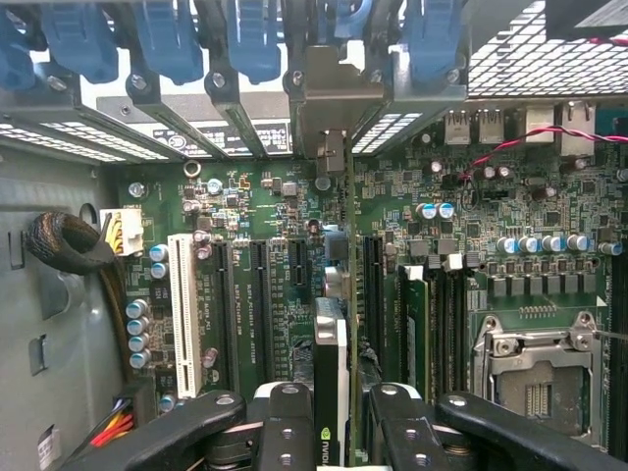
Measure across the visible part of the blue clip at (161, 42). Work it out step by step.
Real size ≈ 1.2 cm
Opposite edges: (142, 47), (195, 34)
Size in the image = √((195 - 142)² + (47 - 34)²) = 55 px
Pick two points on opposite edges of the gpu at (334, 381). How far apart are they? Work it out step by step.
Real size ≈ 1.1 cm
Opposite edges: (314, 381), (348, 381)
Size in the image = 348 - 314 = 34 px
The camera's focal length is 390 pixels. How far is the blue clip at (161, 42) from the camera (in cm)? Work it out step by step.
Depth = focal length × real size / size in the image = 390 × 1.2 / 55 = 8.5 cm
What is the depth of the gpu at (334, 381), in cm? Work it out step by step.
Depth = focal length × real size / size in the image = 390 × 1.1 / 34 = 12.6 cm
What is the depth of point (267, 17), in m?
0.086
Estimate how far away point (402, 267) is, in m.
0.211
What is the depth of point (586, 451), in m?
0.076
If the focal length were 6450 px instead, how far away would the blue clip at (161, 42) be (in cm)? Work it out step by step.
Depth = focal length × real size / size in the image = 6450 × 1.2 / 55 = 140.7 cm
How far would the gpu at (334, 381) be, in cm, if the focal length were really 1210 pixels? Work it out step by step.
Depth = focal length × real size / size in the image = 1210 × 1.1 / 34 = 39.1 cm
